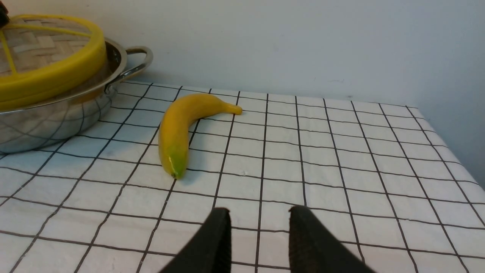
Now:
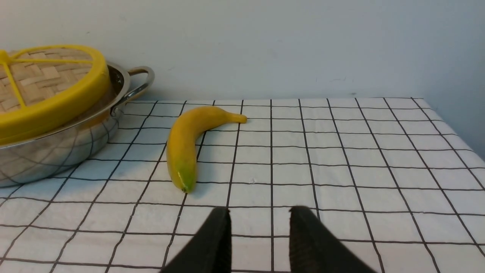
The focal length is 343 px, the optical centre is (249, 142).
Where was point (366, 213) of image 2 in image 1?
[354, 215]
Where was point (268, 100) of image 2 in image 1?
[265, 94]
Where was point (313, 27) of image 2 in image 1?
[317, 25]
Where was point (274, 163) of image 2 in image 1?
[266, 158]
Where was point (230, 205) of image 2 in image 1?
[219, 195]
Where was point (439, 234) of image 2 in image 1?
[423, 243]
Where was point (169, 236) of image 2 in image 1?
[154, 221]
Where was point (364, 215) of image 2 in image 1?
[351, 217]
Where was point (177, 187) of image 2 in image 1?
[167, 172]
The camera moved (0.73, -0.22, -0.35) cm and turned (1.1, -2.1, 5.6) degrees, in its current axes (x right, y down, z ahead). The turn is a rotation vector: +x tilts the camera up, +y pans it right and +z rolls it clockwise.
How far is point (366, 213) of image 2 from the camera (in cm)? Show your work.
Match in image 1: (354, 215)
Lens distortion: small
With the camera's turn undone = (354, 215) rotated by (-1.1, 2.1, -5.6) degrees = (375, 211)
Shift in x = 375 - 366 = 9 px, too small to triangulate
Depth by eye ≈ 36.0 cm
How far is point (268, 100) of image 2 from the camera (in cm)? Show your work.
Match in image 1: (265, 94)
Lens distortion: small
With the camera's turn undone = (265, 94) rotated by (-1.1, 2.1, -5.6) degrees = (273, 99)
Shift in x = 273 - 268 = 5 px, too small to triangulate
Depth by eye ≈ 58.4 cm
